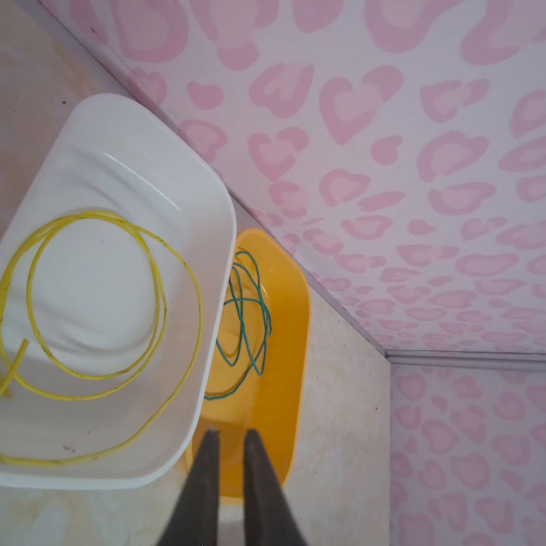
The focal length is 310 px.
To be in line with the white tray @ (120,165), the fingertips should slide 96 millimetres left.
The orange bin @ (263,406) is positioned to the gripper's right.
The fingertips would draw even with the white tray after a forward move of 232 millimetres.
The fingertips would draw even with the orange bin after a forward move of 207 millimetres.
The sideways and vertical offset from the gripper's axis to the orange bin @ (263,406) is 45 millimetres right and 219 millimetres down.
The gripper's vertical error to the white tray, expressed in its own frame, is 44 millimetres up.
